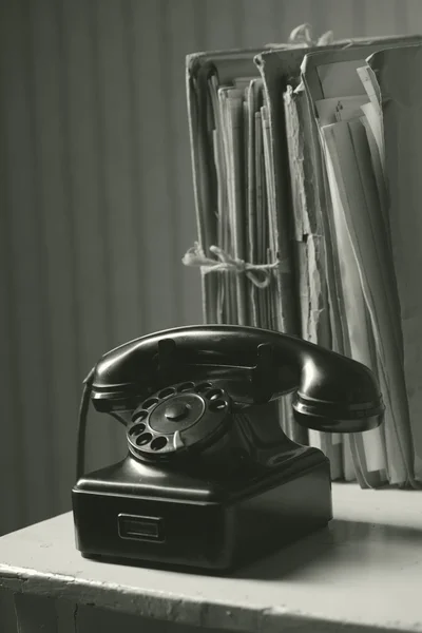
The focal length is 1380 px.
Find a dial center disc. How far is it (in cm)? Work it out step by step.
Pixel: (177, 413)
Opposite edges: (150, 425), (203, 401)
Size in pixels = sqrt((203 - 150)**2 + (425 - 401)**2) = 58 px
Physical size ~ 4.2 cm
Distance = focal length * physical size / size in pixels = 1380 * 4.2 / 58 = 99.9 cm
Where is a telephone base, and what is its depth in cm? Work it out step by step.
Pixel: (198, 515)
Opposite edges: (76, 523), (329, 504)
Size in pixels = sqrt((329 - 76)**2 + (523 - 504)**2) = 254 px
Physical size ~ 17.7 cm
Distance = focal length * physical size / size in pixels = 1380 * 17.7 / 254 = 96.2 cm
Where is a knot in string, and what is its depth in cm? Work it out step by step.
Pixel: (231, 264)
Opposite edges: (185, 254), (287, 271)
Size in pixels = sqrt((287 - 185)**2 + (271 - 254)**2) = 103 px
Physical size ~ 9.1 cm
Distance = focal length * physical size / size in pixels = 1380 * 9.1 / 103 = 121.9 cm
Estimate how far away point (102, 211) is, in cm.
159.5
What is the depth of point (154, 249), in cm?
156.4
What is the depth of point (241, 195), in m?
1.224
